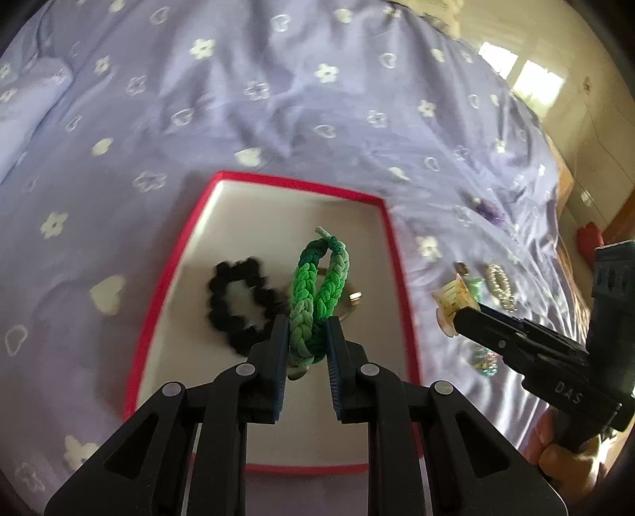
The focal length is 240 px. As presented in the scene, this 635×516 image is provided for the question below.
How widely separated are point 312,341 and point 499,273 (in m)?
0.369

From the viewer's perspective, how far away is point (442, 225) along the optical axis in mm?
333

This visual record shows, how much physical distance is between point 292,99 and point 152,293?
0.391 meters

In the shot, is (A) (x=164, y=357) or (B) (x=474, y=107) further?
(B) (x=474, y=107)

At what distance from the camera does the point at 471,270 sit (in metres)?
0.300

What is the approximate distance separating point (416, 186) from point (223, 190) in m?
0.300

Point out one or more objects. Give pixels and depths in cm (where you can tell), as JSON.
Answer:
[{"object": "thin metal bangle", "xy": [351, 304]}, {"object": "frilly black scrunchie", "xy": [222, 306], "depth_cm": 18.1}, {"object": "bed", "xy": [278, 111], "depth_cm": 36.6}]

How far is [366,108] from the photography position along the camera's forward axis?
1.359 ft

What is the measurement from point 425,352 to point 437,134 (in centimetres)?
49.4

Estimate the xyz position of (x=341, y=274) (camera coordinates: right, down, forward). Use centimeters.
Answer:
(2.0, 0.7, 13.8)

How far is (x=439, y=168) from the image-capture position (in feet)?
1.444

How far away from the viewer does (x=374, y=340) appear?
20.3 centimetres

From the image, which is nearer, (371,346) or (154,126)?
(371,346)

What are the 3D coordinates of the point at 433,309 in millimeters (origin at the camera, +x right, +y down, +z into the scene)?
(143, 54, 243)

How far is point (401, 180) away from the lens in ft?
1.191

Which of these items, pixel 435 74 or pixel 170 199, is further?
pixel 435 74

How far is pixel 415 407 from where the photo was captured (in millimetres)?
63

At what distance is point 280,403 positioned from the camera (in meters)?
0.073
